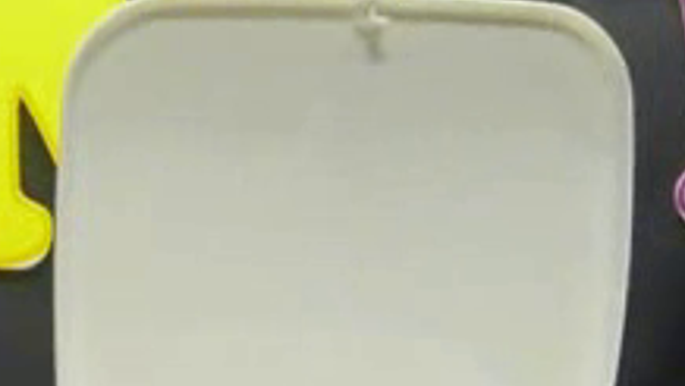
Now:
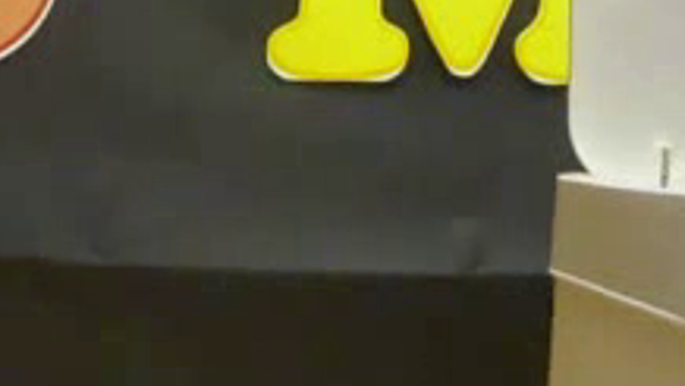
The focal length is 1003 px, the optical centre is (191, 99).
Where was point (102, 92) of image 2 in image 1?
out of view
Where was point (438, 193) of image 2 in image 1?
out of view
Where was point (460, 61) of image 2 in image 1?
hidden
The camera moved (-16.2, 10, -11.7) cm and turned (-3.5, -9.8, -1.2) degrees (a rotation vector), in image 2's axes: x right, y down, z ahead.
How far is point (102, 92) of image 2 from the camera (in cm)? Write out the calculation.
Match in image 1: out of view, so can't triangulate
Depth by eye ≈ 81.7 cm
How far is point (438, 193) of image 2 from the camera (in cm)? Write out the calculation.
Match in image 1: out of view, so can't triangulate
Depth by eye ≈ 79.8 cm
